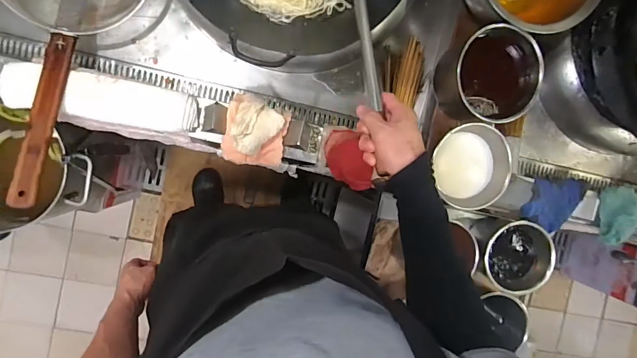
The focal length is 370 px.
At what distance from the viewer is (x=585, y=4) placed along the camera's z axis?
0.685 m

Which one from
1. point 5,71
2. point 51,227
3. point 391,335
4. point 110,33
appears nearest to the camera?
point 391,335

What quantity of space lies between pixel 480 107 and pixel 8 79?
0.841 metres

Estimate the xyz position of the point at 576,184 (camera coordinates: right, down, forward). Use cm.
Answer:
(55.5, 1.3, 79.6)

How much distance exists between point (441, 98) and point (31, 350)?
173.0 cm

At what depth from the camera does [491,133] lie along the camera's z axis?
28.48 inches

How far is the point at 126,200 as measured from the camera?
1409 millimetres

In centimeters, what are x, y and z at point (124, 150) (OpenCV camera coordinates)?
(-56.2, -8.2, 107.4)

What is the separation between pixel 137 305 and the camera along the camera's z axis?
2.085ft

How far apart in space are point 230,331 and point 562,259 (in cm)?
171.6

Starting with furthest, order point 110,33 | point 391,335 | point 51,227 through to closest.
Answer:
point 51,227
point 110,33
point 391,335

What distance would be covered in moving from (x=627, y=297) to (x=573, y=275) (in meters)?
0.211

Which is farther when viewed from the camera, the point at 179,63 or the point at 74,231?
the point at 74,231

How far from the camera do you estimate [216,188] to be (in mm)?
1464

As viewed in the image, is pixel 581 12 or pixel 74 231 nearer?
pixel 581 12

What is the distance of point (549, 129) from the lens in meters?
0.864

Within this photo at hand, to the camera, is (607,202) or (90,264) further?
(90,264)

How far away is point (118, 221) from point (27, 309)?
489 millimetres

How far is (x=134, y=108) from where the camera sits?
0.685 metres

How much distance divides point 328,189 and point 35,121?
1.055 metres

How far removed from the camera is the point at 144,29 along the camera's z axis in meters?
0.747

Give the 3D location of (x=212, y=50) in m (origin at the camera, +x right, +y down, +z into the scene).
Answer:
(-0.223, -0.270, 0.776)

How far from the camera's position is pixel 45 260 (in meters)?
1.417
